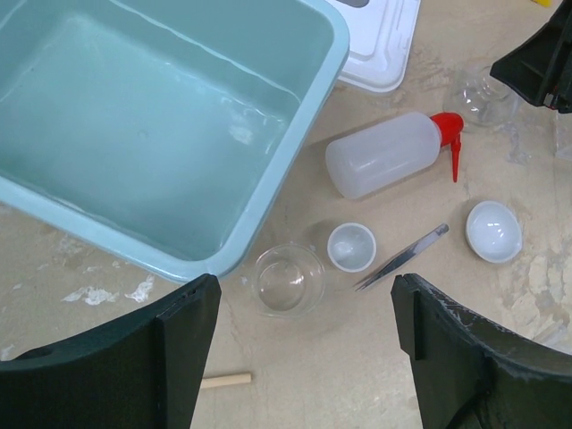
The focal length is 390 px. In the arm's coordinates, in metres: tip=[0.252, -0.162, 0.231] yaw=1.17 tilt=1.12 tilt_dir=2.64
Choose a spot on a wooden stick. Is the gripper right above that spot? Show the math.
Wooden stick: pixel (240, 379)
Going straight down, the gripper lands at: (275, 310)
Gap right in the picture ≈ -0.027 m
Gap up in the picture ≈ -0.058 m
Picture right, in the arm's axes = (cos(yaw), sin(yaw)) = (cos(1.17), sin(1.17)) = (0.390, 0.921)
Picture up, in the arm's axes = (-sin(yaw), cos(yaw)) = (-0.921, 0.390)
Move = gap right · picture right + gap up · picture up = -0.027 · (0.390, 0.921) + (-0.058) · (-0.921, 0.390) = (0.043, -0.047) m
New position = tip + move = (0.252, -0.162) + (0.043, -0.047) = (0.295, -0.209) m
Length of the move = √(0.043² + (-0.047)²) = 0.064 m
Lined up (within 0.02 m)? 0.064 ≥ 0.02, so no
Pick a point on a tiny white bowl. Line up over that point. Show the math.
Tiny white bowl: pixel (492, 228)
Going straight down, the gripper lands at: (275, 310)
Gap right in the picture ≈ 0.224 m
Gap up in the picture ≈ 0.085 m
Picture right, in the arm's axes = (cos(yaw), sin(yaw)) = (cos(1.17), sin(1.17)) = (0.390, 0.921)
Picture up, in the arm's axes = (-sin(yaw), cos(yaw)) = (-0.921, 0.390)
Move = gap right · picture right + gap up · picture up = 0.224 · (0.390, 0.921) + 0.085 · (-0.921, 0.390) = (0.009, 0.239) m
New position = tip + move = (0.252, -0.162) + (0.009, 0.239) = (0.261, 0.077) m
Length of the move = √(0.009² + 0.239²) = 0.239 m
Lined up before the move (within 0.02 m)? 0.239 ≥ 0.02, so no
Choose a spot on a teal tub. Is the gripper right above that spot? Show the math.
Teal tub: pixel (135, 105)
Going straight down, the gripper lands at: (275, 310)
Gap right in the picture ≈ -0.142 m
Gap up in the picture ≈ 0.189 m
Picture right, in the arm's axes = (cos(yaw), sin(yaw)) = (cos(1.17), sin(1.17)) = (0.390, 0.921)
Picture up, in the arm's axes = (-sin(yaw), cos(yaw)) = (-0.921, 0.390)
Move = gap right · picture right + gap up · picture up = -0.142 · (0.390, 0.921) + 0.189 · (-0.921, 0.390) = (-0.229, -0.057) m
New position = tip + move = (0.252, -0.162) + (-0.229, -0.057) = (0.023, -0.219) m
Length of the move = √((-0.229)² + (-0.057)²) = 0.236 m
Lined up (within 0.02 m)? 0.236 ≥ 0.02, so no
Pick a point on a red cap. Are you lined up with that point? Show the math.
Red cap: pixel (448, 121)
Going straight down, the gripper lands at: (275, 310)
Gap right in the picture ≈ 0.165 m
Gap up in the picture ≈ 0.187 m
Picture right, in the arm's axes = (cos(yaw), sin(yaw)) = (cos(1.17), sin(1.17)) = (0.390, 0.921)
Picture up, in the arm's axes = (-sin(yaw), cos(yaw)) = (-0.921, 0.390)
Move = gap right · picture right + gap up · picture up = 0.165 · (0.390, 0.921) + 0.187 · (-0.921, 0.390) = (-0.108, 0.225) m
New position = tip + move = (0.252, -0.162) + (-0.108, 0.225) = (0.144, 0.063) m
Length of the move = √((-0.108)² + 0.225²) = 0.250 m
Lined up (within 0.02 m)? 0.250 ≥ 0.02, so no
